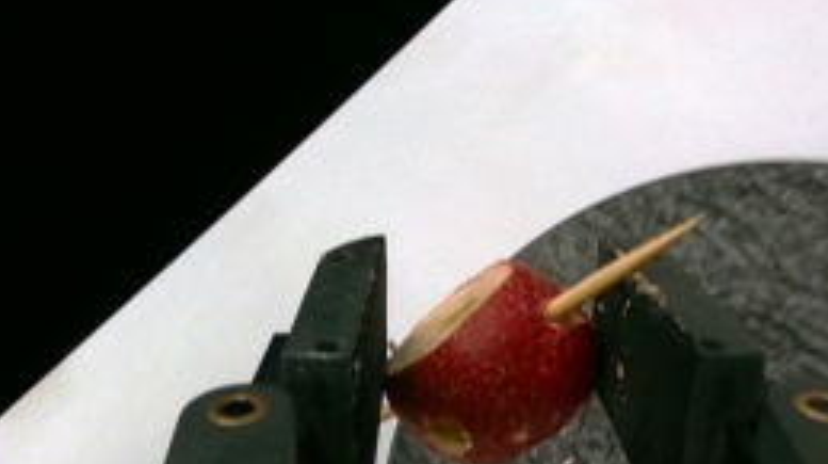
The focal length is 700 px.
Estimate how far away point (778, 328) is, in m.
0.22
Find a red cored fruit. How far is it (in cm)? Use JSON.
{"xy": [490, 372], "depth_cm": 9.0}
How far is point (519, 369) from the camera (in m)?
0.09
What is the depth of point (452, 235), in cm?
36.1
